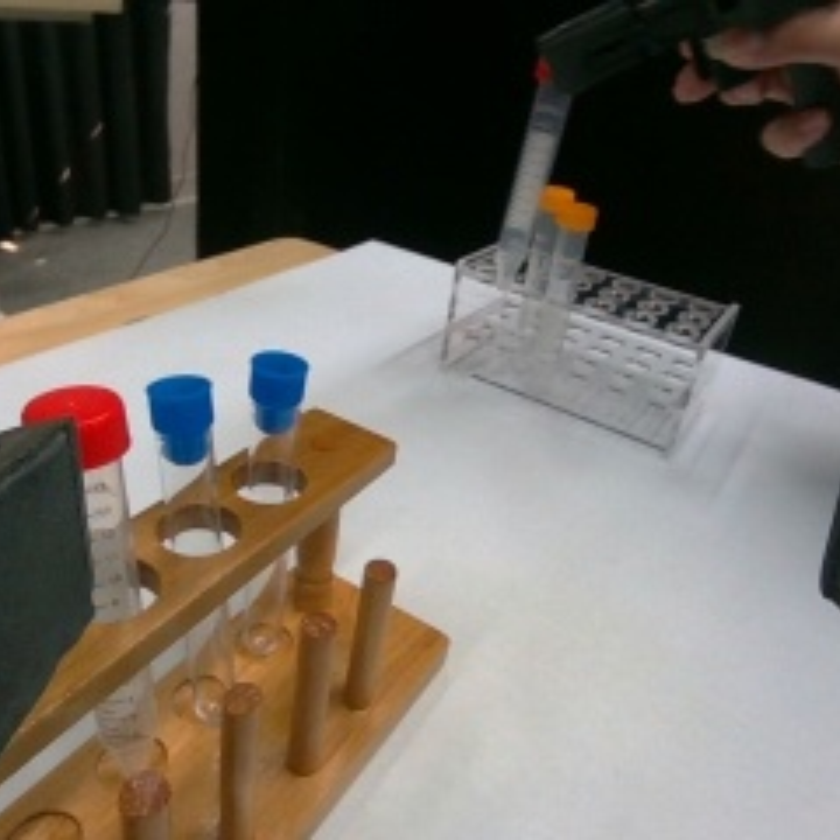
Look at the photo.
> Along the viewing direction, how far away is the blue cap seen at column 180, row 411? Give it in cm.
about 19 cm
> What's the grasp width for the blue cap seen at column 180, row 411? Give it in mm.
about 14 mm
